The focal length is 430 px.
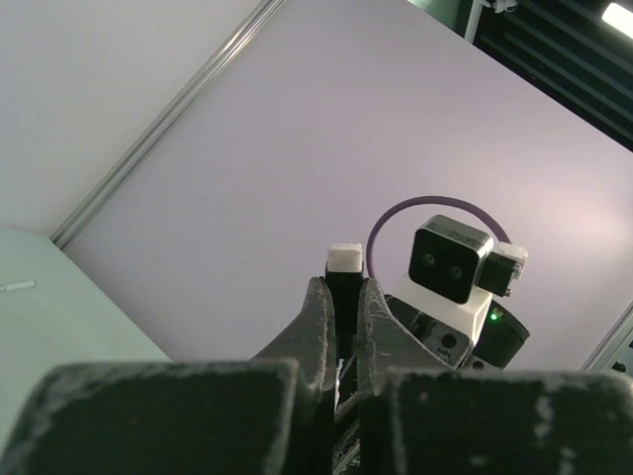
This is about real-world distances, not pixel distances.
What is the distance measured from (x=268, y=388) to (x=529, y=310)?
2.901 feet

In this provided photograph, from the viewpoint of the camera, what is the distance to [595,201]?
808 mm

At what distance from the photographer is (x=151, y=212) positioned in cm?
98.8

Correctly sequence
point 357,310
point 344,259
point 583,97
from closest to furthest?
point 357,310
point 344,259
point 583,97

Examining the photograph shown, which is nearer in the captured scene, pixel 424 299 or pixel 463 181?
pixel 424 299

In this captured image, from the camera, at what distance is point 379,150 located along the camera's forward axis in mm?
913

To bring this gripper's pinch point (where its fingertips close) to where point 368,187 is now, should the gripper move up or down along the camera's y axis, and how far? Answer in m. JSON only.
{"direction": "up", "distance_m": 0.125}

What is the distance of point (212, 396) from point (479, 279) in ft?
0.761

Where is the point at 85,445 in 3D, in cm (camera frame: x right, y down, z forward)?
(-1.7, 1.5, 3.2)

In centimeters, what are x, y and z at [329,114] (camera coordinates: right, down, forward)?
(3.1, -27.4, 94.8)

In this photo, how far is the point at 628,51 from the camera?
2010 millimetres

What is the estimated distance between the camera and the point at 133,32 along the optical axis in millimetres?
811

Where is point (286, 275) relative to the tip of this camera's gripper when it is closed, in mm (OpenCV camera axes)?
(-73, 62, 757)

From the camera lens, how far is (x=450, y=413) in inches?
1.23

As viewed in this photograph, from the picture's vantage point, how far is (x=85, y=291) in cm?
87.5

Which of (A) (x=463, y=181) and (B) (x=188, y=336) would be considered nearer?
(A) (x=463, y=181)

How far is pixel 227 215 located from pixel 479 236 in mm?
771

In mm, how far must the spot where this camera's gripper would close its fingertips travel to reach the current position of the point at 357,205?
762

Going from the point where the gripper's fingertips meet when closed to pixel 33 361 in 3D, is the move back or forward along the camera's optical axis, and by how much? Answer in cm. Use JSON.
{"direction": "forward", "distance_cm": 45.0}

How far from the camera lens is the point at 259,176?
955 millimetres

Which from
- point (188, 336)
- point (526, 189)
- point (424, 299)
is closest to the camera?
point (424, 299)

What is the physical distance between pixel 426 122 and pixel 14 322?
0.806 m

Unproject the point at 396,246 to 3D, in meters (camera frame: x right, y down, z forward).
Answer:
(0.166, 0.019, 0.871)

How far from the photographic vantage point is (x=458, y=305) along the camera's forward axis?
0.246 m

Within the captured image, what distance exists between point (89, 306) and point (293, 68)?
0.653m

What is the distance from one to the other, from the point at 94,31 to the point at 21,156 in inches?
10.28

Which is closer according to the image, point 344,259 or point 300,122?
point 344,259
